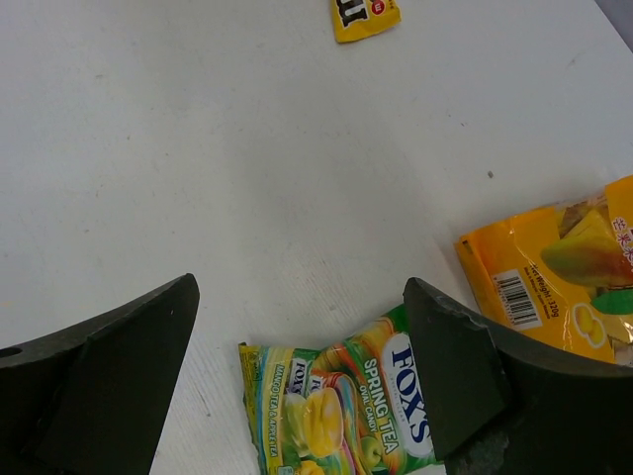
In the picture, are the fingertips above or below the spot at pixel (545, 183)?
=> below
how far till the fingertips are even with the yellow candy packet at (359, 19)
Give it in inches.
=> about 12.6 inches
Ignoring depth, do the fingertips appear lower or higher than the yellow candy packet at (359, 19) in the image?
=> lower
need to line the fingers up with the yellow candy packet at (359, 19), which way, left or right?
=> right
